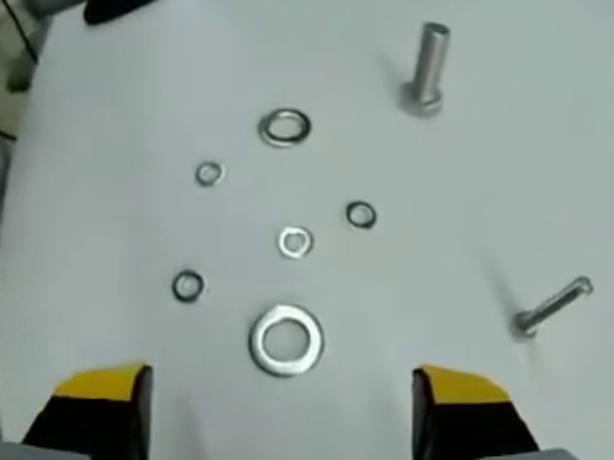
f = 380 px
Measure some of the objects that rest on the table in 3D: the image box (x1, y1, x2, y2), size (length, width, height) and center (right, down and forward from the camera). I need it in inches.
- silver metal bolt: [513, 277, 592, 338], [0.6, 0.3, 2.3], [4.6, 1.6, 6.1] in

